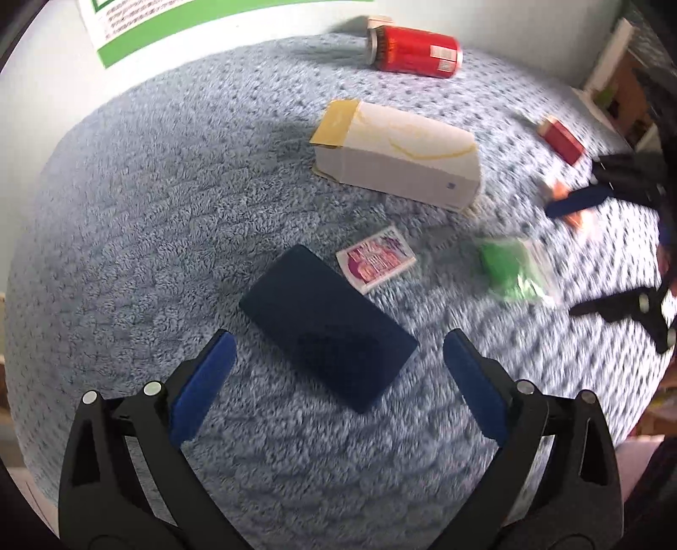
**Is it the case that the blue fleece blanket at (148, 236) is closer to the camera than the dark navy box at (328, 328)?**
No.

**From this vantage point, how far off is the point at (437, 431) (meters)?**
0.12 m.

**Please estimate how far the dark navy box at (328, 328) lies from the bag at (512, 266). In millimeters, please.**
121 mm.

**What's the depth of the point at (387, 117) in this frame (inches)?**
6 in.

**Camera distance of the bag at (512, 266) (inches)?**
6 in.

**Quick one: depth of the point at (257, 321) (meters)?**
0.14 m.

